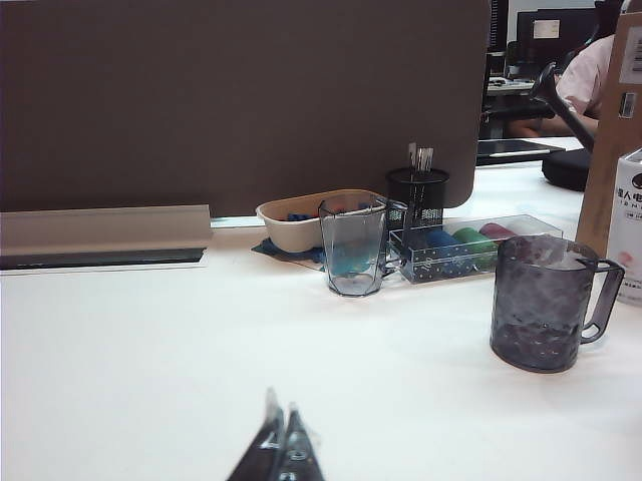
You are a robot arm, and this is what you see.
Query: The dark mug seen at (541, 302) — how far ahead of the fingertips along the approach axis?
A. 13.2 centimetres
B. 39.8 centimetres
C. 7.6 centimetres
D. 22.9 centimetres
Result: D
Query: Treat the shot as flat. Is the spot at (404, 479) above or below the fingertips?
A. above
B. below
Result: B
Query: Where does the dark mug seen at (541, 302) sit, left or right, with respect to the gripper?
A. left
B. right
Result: B
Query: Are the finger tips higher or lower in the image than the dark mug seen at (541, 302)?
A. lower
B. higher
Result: A
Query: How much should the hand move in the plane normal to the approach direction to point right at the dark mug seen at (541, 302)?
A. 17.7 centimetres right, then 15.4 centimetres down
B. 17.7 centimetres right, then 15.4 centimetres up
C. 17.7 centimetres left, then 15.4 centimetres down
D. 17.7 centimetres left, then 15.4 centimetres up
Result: A
